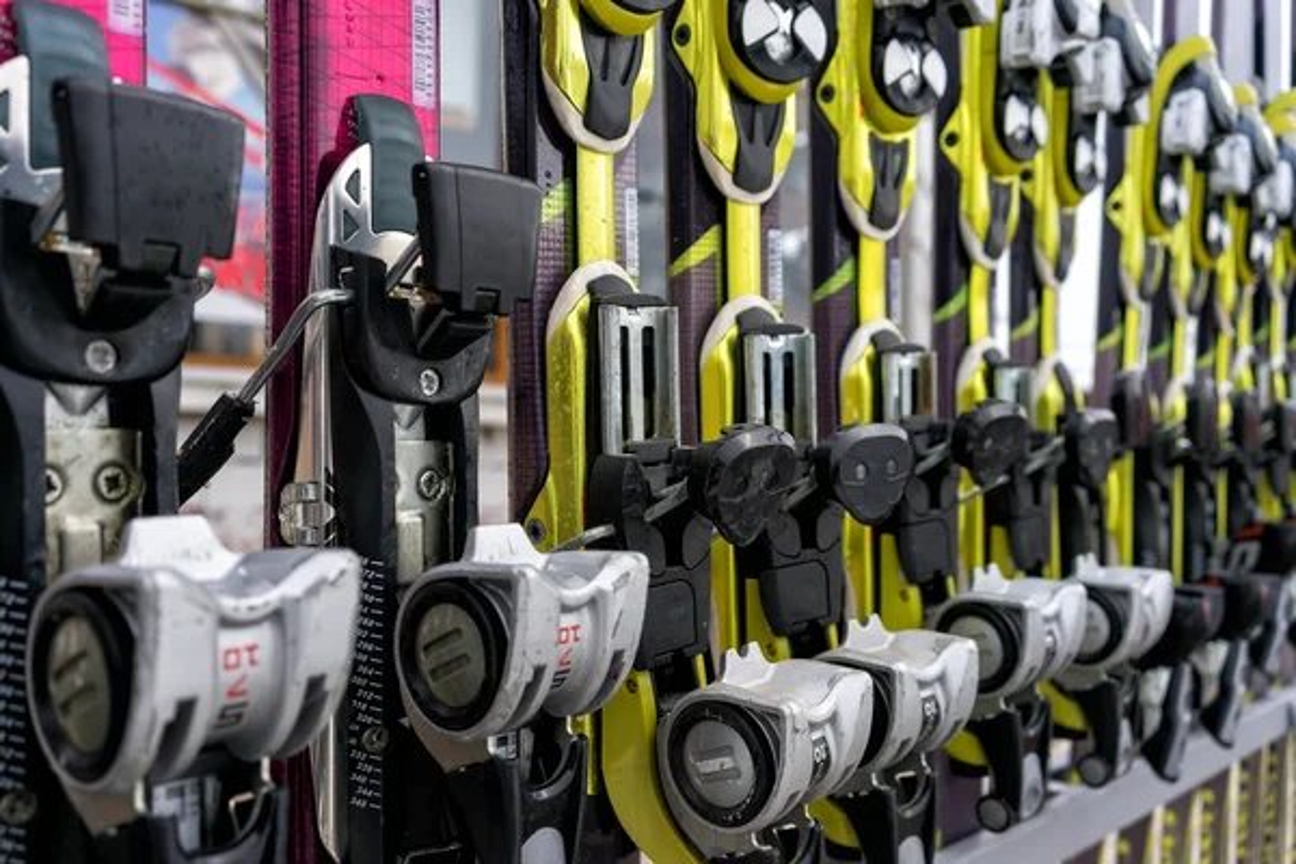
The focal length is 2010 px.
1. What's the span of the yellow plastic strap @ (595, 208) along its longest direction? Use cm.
~4 centimeters
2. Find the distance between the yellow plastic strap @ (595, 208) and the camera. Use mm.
~836 millimeters
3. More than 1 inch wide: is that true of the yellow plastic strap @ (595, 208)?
No
